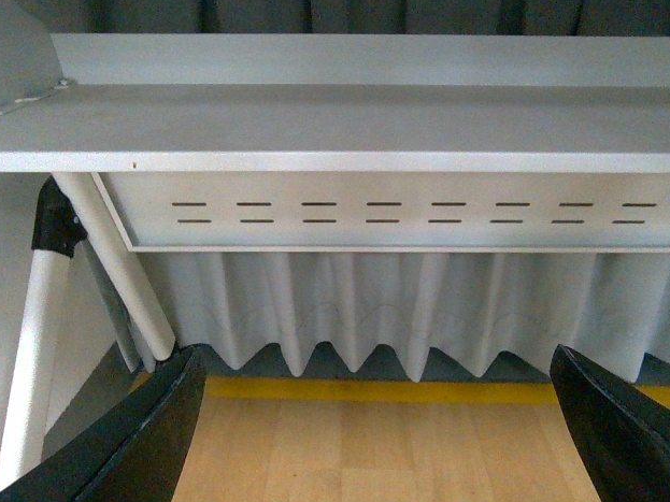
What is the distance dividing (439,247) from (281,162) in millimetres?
321

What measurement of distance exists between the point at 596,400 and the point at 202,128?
42.4 centimetres

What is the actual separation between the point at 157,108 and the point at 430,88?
1.119 ft

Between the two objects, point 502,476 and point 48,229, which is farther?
point 502,476

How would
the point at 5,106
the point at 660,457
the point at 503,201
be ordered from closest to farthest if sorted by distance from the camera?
1. the point at 660,457
2. the point at 5,106
3. the point at 503,201

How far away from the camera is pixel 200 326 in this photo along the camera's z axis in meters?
0.794

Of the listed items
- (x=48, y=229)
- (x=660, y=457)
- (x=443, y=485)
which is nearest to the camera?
(x=660, y=457)

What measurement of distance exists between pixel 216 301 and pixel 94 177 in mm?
292

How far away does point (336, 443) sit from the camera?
2.347 ft

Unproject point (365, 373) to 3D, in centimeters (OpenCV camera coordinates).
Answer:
(5.9, 24.1, 83.9)

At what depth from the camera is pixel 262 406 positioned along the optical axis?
773 millimetres

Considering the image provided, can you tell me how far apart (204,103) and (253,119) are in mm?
87

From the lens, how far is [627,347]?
681 mm

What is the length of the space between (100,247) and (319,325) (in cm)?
37.0

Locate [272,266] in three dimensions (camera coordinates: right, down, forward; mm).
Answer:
(-98, 24, 674)

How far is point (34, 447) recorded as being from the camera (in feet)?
1.435

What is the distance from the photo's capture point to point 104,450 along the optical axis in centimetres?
6.6

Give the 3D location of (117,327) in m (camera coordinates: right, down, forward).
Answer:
(-0.371, 0.130, 0.725)

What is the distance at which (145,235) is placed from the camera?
580mm

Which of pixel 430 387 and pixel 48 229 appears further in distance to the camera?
pixel 430 387

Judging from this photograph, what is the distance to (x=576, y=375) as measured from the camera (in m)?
0.088

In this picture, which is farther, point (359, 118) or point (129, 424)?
point (359, 118)

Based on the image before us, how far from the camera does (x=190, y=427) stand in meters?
0.091
